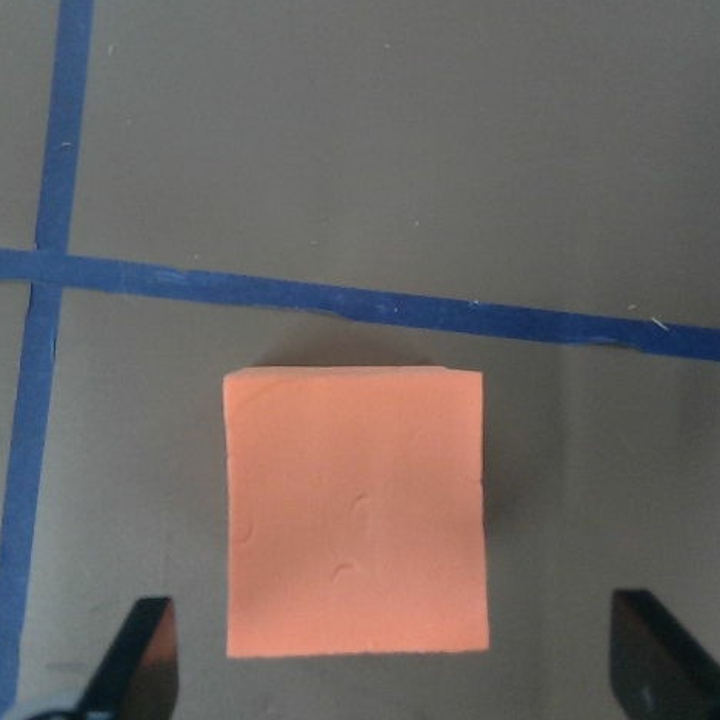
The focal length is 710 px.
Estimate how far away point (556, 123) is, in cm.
21.5
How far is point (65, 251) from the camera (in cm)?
21.2
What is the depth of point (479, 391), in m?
0.158
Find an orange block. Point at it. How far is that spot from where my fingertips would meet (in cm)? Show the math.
Where the fingertips would meet: pixel (388, 610), depth ≈ 16.0 cm
Orange block: pixel (354, 462), depth ≈ 15.7 cm
Ahead = object depth − fingertip depth = 15.7 − 16.0 = -0.3 cm
Right of the fingertips ≈ -0.8 cm
Down from the fingertips ≈ -3.4 cm
Distance = √(ahead² + right² + down²) = √((-0.3)² + (-0.8)² + (-3.4)²) = 3.5 cm
